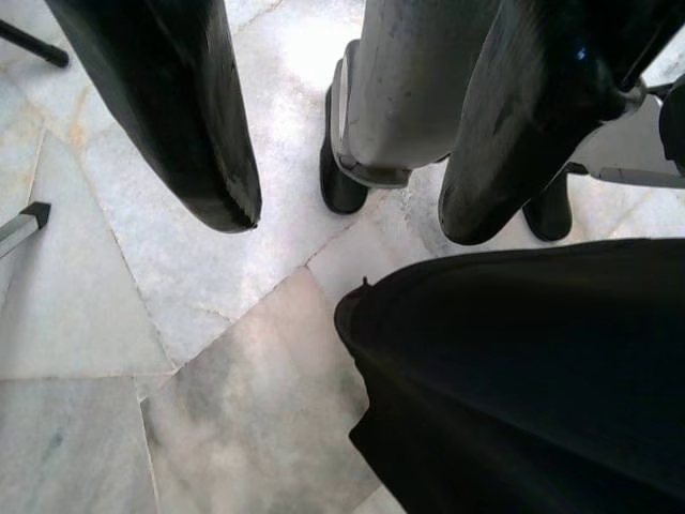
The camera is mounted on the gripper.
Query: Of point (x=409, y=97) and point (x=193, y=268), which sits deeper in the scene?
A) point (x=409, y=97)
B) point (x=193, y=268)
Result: B
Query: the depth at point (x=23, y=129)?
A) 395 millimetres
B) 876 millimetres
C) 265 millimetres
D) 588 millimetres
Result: D
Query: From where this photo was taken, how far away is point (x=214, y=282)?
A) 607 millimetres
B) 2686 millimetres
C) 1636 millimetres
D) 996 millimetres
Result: A
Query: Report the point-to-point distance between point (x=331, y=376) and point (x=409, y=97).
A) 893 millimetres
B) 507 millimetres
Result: B
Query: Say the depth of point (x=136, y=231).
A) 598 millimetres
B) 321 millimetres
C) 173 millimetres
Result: A
